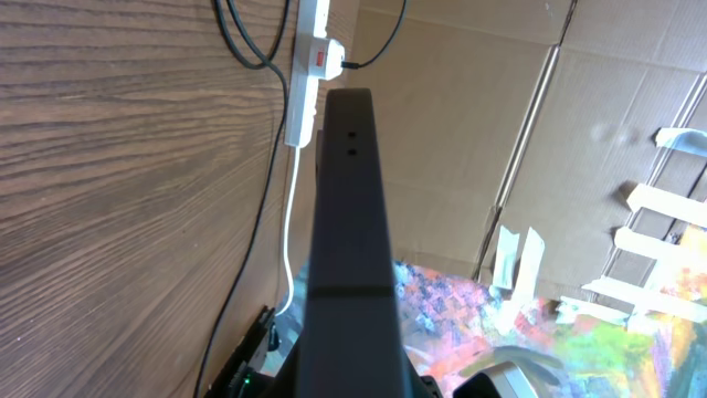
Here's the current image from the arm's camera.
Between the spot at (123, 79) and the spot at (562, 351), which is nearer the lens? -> spot at (123, 79)
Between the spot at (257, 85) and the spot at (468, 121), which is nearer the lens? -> spot at (257, 85)
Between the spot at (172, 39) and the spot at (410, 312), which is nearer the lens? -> spot at (172, 39)
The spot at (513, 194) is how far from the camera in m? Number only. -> 0.887
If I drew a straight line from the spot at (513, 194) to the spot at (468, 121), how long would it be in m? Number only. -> 0.214
